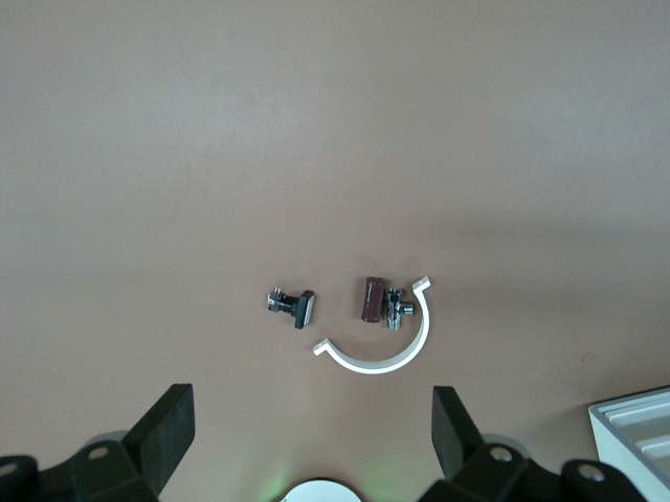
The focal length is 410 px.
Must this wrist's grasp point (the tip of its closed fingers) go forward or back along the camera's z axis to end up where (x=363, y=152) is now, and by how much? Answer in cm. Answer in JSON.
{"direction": "forward", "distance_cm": 39.0}

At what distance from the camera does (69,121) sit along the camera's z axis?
1.860ft

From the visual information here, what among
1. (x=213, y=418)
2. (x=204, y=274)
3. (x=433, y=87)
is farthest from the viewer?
(x=213, y=418)

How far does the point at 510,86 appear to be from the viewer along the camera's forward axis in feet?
1.722

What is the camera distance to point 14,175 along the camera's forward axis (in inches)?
23.16

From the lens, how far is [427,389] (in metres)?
0.626

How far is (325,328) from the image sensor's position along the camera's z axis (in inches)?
24.19

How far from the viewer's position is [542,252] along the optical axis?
57.0 cm

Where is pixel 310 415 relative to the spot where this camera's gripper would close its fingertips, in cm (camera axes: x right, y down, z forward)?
(-3.4, 19.5, 48.4)

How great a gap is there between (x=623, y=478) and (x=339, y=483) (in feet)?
2.184

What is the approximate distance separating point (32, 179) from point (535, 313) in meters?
0.761

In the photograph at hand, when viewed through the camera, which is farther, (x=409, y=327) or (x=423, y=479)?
(x=423, y=479)

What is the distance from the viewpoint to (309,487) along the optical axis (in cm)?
65.5

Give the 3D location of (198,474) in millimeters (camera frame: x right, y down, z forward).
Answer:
(-238, 373, 685)

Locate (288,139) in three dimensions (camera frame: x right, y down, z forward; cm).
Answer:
(-6.8, -15.9, 55.6)

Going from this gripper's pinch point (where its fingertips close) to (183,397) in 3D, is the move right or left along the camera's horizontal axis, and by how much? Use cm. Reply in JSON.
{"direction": "left", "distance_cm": 4.4}

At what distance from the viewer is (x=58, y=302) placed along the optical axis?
0.629 meters

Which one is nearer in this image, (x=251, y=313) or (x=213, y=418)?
(x=251, y=313)

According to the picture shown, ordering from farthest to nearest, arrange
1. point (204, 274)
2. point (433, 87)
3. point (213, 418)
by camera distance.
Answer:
point (213, 418)
point (204, 274)
point (433, 87)

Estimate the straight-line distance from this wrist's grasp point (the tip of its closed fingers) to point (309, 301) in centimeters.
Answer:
41.8

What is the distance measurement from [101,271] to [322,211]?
1.158 feet

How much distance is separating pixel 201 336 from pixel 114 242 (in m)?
0.192

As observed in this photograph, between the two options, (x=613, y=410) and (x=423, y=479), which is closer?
(x=613, y=410)

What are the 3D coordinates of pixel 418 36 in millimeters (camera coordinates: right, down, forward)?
(103, -283, 518)

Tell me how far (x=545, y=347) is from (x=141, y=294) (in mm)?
616

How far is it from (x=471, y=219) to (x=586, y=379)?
307 millimetres

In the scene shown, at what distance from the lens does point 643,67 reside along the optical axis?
51.2 centimetres
